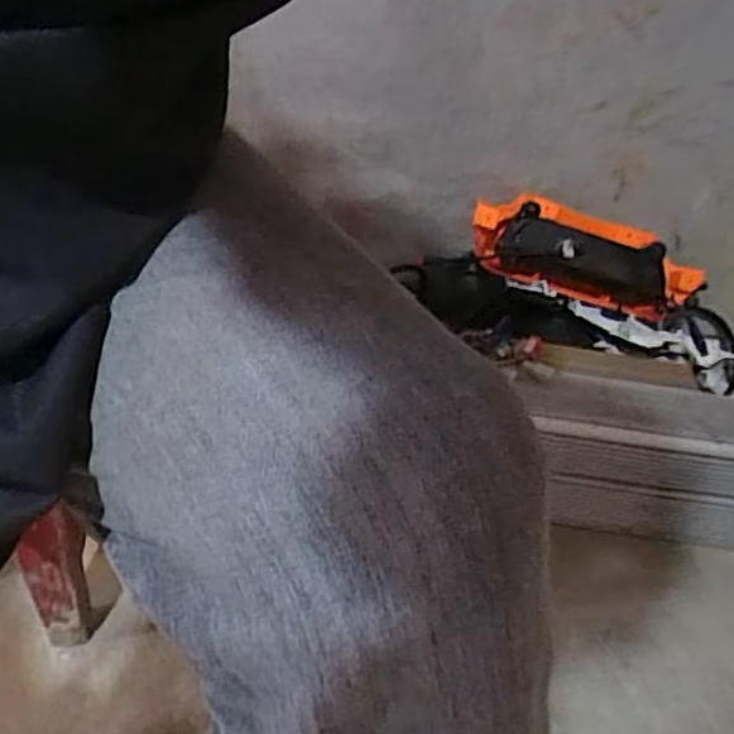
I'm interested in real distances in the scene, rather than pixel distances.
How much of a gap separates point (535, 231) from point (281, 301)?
0.750 m

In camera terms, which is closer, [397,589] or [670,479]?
[397,589]

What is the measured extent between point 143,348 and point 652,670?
2.073 feet

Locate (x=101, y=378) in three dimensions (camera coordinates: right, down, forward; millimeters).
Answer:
(-69, 3, 197)

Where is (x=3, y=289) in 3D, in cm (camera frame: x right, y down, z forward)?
(-9.0, -1.9, 18.6)

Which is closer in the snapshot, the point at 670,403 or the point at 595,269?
the point at 670,403

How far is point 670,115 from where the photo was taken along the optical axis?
2.769 feet

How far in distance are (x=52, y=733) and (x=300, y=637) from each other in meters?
0.500

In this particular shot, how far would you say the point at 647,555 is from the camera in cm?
77.7

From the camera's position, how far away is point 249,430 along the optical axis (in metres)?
0.176

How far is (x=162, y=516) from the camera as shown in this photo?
0.191 metres

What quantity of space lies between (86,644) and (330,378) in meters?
0.553

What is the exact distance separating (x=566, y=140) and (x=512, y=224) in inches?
4.35

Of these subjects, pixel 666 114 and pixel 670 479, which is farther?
pixel 666 114

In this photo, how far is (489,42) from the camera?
2.564 ft

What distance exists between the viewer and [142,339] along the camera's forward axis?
0.192 meters

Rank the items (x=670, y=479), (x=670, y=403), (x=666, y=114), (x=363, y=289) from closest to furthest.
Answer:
(x=363, y=289) < (x=670, y=479) < (x=670, y=403) < (x=666, y=114)

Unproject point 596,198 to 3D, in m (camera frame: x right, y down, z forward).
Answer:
(0.272, -0.199, 0.905)

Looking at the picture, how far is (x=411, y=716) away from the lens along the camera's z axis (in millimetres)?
196

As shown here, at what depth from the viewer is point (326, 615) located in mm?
180

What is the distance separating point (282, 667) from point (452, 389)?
82mm

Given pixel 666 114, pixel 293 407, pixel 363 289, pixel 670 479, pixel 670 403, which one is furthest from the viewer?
pixel 666 114

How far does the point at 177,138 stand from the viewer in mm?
205
